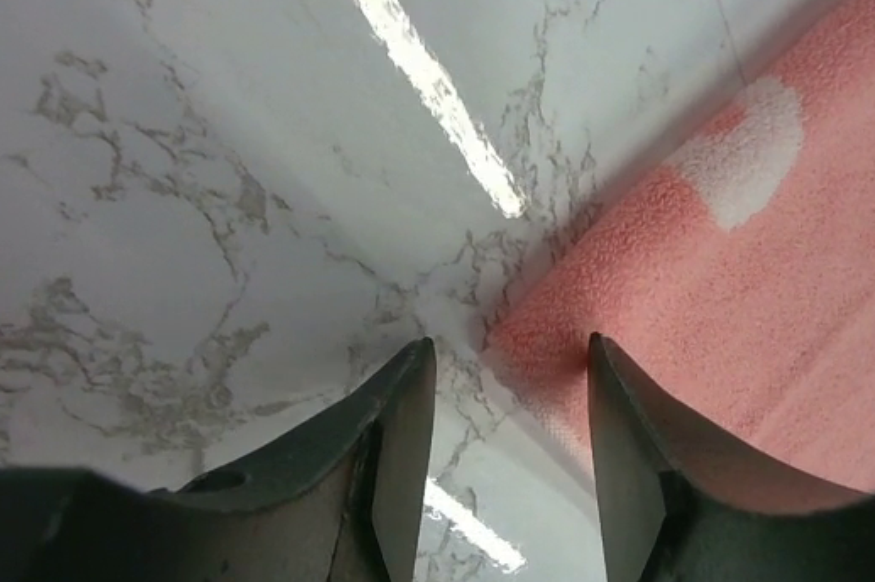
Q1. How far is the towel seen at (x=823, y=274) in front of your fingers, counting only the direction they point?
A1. 46 millimeters

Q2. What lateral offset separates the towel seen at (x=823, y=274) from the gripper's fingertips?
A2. 96 millimeters right

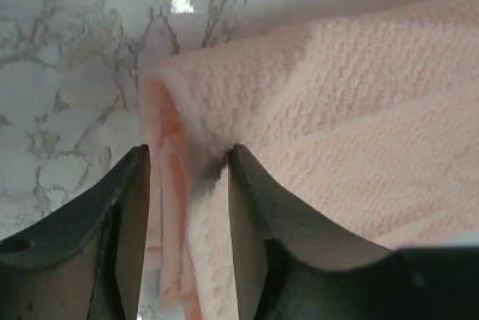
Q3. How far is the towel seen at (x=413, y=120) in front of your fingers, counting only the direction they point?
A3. 34 millimeters

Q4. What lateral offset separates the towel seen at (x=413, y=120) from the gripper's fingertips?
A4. 93 millimeters right

